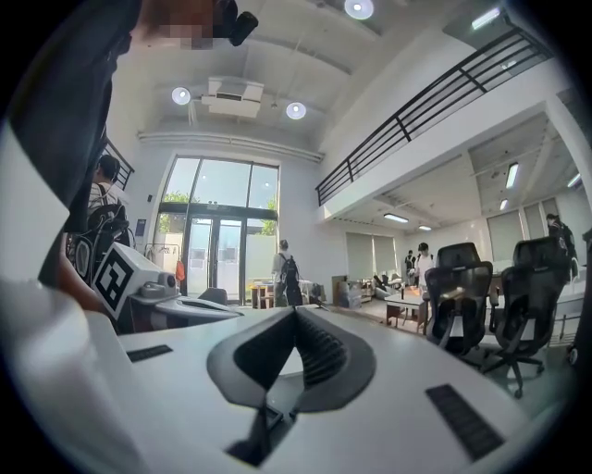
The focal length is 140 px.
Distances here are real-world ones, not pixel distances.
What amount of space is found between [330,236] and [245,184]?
317.7cm

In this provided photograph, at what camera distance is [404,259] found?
5.660m

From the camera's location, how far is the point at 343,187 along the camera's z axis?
348.8 centimetres

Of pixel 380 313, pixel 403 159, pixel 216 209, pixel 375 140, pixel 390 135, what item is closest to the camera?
pixel 403 159

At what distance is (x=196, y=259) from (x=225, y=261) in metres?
0.773

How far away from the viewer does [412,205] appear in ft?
10.874

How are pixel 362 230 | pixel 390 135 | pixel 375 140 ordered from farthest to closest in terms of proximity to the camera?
pixel 362 230 > pixel 375 140 > pixel 390 135

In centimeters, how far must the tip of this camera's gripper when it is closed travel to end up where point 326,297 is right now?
436.1

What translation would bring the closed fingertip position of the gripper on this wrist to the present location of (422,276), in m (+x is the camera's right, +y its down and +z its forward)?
(2.254, 0.657, 1.890)

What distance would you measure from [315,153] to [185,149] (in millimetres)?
4263

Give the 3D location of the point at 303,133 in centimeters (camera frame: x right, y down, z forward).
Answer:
(20.3, -388.4, 454.1)

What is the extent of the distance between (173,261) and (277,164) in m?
4.331

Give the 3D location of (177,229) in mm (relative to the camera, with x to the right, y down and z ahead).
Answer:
(-3269, -219, 3068)

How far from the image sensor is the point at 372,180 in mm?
2390

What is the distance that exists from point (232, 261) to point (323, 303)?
279.6cm

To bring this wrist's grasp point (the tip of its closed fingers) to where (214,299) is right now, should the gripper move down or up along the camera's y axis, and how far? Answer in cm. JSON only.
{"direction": "down", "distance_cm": 66.5}

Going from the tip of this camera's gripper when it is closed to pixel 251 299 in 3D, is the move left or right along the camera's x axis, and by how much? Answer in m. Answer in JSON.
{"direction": "left", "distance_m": 1.271}

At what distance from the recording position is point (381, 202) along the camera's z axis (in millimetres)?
2826

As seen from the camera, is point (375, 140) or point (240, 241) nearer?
point (375, 140)

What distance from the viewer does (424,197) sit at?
276.7cm

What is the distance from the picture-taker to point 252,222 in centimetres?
392.5

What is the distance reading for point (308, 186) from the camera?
4.556 meters

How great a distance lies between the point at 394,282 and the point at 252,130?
7.904 metres

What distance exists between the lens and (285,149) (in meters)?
4.182

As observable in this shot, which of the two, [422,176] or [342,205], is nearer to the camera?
[422,176]

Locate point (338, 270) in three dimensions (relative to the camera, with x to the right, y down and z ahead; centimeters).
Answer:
(127.9, 108.3, 434.9)

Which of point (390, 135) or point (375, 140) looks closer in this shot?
point (390, 135)
